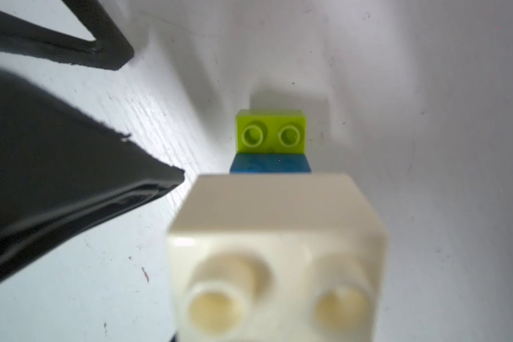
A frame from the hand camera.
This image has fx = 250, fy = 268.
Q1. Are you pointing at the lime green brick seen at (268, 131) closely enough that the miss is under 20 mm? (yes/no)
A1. no

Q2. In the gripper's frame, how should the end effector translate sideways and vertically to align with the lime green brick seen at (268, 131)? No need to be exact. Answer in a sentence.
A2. It's 1 mm right and 40 mm up in the gripper's frame.

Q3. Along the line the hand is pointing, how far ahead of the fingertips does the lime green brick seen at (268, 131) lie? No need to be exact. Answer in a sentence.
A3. Depth-wise, along the approach, the lime green brick seen at (268, 131) lies in front of the fingers by 41 mm.

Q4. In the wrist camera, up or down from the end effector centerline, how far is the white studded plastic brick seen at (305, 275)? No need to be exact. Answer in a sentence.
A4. Aligning the fingers with the white studded plastic brick seen at (305, 275), as seen in the wrist camera, takes a vertical move of 46 mm up.

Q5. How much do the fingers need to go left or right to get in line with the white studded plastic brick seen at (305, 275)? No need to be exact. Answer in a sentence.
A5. To line the gripper up with the white studded plastic brick seen at (305, 275), it needs to move 7 mm right.

